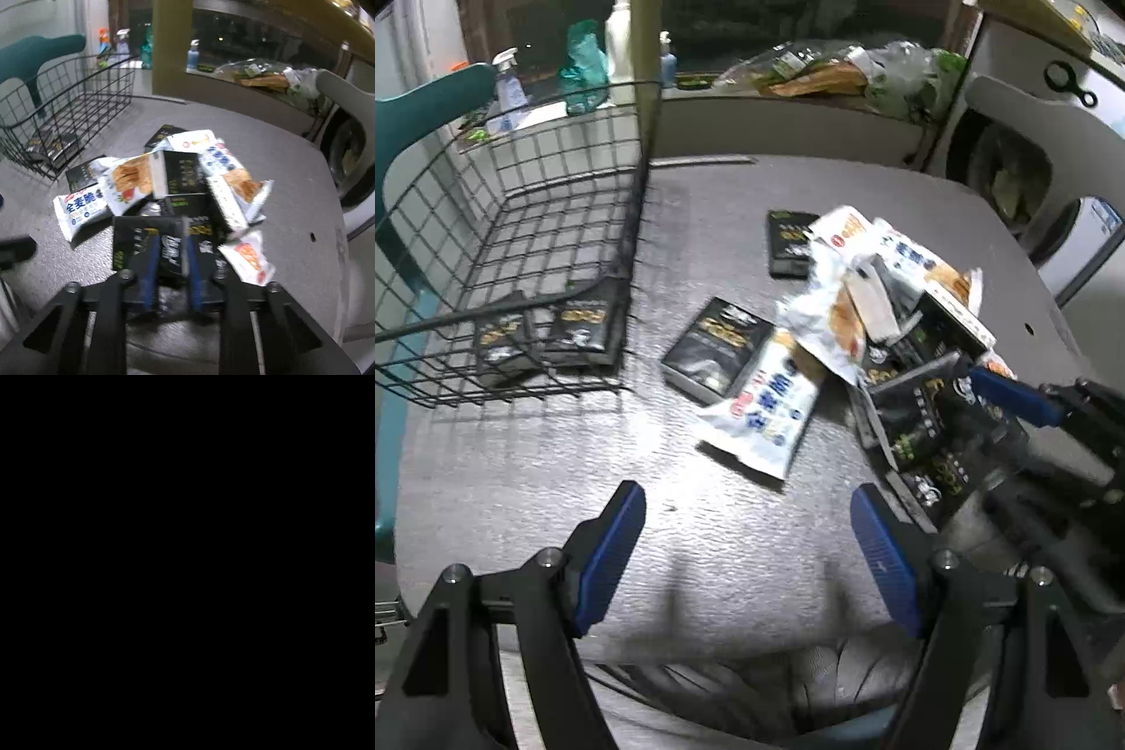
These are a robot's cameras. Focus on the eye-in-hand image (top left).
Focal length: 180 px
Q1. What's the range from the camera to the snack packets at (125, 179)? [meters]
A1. 0.16 m.

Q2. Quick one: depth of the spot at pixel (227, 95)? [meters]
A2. 0.79 m.

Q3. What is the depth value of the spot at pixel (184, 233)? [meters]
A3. 0.12 m.

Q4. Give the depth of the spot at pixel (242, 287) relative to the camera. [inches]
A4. 3 in.

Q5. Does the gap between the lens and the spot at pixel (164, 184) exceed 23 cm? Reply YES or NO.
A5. NO.

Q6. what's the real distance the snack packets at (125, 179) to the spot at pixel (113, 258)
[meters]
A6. 0.07 m.

